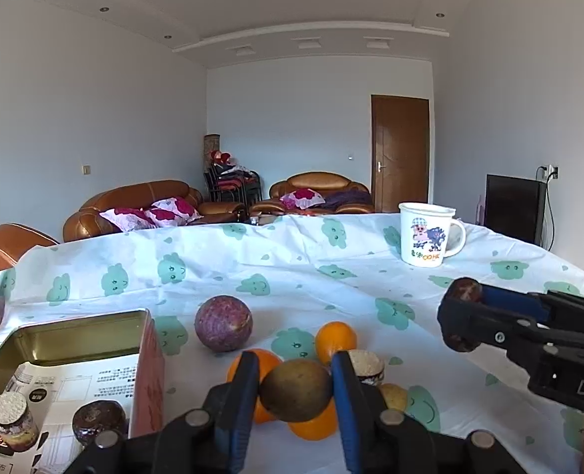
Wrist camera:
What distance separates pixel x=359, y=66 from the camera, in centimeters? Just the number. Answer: 407.0
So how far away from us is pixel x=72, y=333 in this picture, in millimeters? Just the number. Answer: 212
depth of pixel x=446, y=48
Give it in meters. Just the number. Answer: 3.028
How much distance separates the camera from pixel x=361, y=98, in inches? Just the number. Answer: 164.0
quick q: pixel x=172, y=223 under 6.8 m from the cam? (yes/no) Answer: Yes.
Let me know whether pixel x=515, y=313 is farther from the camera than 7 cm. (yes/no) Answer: Yes.
